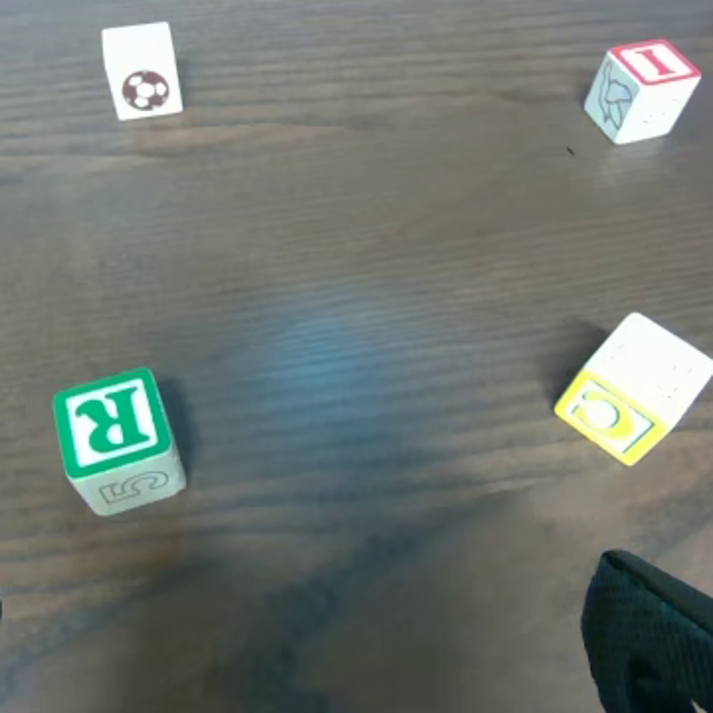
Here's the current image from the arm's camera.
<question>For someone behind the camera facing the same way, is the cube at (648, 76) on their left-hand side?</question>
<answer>No</answer>
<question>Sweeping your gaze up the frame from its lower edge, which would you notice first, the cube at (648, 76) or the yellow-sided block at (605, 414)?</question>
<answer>The yellow-sided block</answer>
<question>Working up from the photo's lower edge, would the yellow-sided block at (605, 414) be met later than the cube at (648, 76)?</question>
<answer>No</answer>
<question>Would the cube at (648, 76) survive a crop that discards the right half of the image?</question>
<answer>No</answer>
